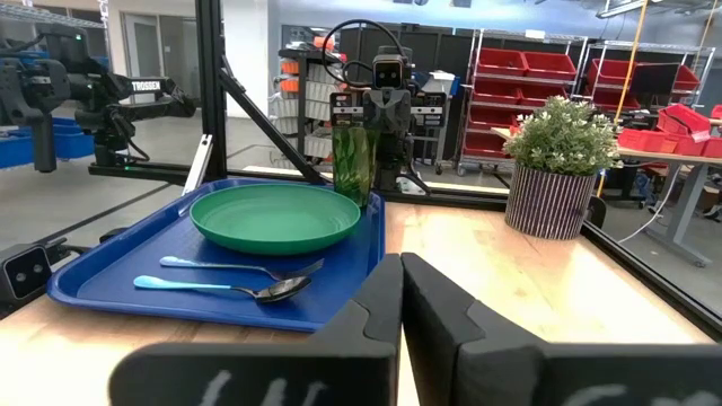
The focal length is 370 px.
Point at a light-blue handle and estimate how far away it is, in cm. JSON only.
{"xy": [149, 282], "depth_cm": 40.0}
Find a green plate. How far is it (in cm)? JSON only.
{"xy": [282, 219], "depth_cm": 58.6}
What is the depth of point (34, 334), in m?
0.321
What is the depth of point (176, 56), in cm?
467.9
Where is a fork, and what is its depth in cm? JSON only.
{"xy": [169, 261], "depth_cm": 44.8}
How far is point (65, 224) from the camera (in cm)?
259.1
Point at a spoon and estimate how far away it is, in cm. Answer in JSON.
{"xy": [289, 287], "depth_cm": 38.0}
